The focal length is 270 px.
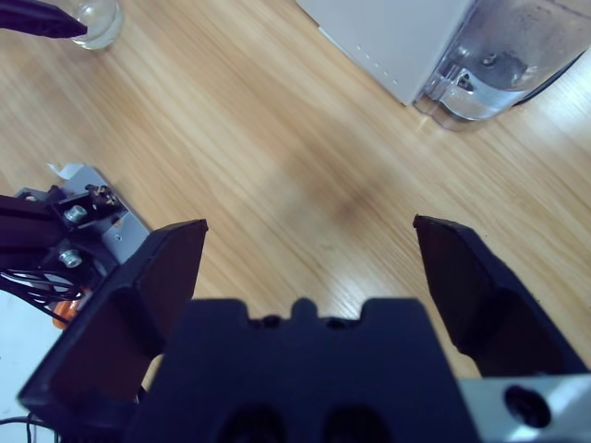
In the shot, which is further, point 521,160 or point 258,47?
point 258,47

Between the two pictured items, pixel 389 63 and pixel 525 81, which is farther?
pixel 389 63

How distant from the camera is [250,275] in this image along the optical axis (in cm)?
27.0

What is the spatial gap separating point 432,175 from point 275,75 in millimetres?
188

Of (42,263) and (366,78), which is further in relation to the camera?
(366,78)

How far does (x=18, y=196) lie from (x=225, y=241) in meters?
0.19

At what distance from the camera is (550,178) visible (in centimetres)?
25.8

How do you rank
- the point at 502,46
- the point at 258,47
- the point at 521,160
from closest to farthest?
the point at 502,46
the point at 521,160
the point at 258,47

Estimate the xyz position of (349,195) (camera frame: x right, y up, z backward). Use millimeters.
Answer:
(46, 38, -269)

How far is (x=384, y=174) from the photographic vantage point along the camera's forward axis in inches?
10.55

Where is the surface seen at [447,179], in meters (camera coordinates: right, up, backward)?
(0.139, 0.053, -0.264)

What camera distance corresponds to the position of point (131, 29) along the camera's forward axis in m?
0.29

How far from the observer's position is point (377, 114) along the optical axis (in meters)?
0.27

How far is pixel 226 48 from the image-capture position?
0.940ft

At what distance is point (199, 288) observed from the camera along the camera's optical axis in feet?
0.89

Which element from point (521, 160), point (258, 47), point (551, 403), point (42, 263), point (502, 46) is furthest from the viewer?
point (258, 47)

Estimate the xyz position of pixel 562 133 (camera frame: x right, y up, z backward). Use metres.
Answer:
(0.253, 0.098, -0.260)

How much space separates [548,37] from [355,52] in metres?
0.16

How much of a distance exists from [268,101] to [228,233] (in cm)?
14.0

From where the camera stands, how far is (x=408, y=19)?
0.19 meters

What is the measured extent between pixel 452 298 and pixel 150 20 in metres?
0.39

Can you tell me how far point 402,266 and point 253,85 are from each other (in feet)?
0.77

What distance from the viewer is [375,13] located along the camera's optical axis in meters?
0.21
